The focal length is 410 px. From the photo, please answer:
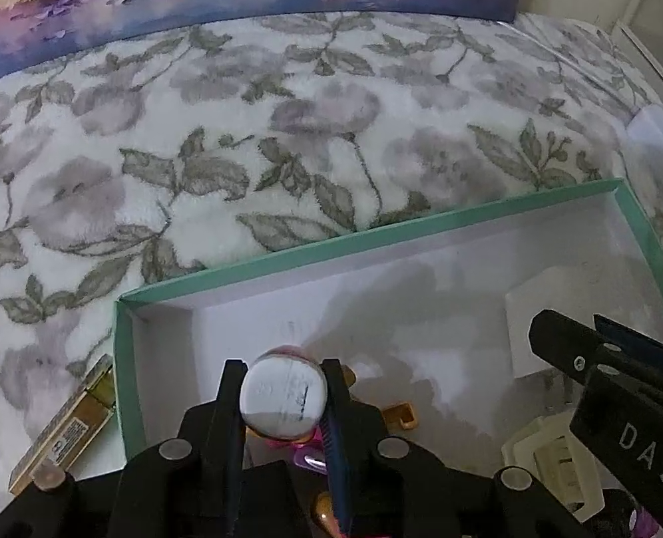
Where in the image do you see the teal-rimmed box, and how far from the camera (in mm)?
[412,241], 190 mm

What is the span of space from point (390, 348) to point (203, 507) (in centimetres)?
12.7

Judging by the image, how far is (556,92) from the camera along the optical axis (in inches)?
11.08

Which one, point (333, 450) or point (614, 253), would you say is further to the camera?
point (614, 253)

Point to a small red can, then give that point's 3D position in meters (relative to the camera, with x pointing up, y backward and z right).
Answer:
(282,396), at (-0.030, -0.094, -0.011)

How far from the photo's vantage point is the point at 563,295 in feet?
0.513

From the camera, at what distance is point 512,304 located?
187 millimetres

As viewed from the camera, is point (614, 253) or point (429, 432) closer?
point (429, 432)

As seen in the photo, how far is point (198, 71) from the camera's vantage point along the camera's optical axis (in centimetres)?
24.7

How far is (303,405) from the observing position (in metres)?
0.095

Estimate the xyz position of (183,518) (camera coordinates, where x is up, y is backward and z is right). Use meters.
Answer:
(-0.046, -0.061, -0.026)

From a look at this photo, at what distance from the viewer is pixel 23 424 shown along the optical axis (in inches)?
5.77

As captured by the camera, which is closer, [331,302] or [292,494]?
[292,494]

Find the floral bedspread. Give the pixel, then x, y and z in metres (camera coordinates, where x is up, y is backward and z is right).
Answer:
(214, 142), at (0.074, -0.222, -0.066)

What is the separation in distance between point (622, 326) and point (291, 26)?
29.4 cm

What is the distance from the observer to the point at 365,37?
0.911ft

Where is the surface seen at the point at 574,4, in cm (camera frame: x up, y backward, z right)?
(34.2, -38.7, 33.6)

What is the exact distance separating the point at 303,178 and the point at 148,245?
0.089 meters

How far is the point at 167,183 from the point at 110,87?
10.9 cm

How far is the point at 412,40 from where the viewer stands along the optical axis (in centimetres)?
28.3
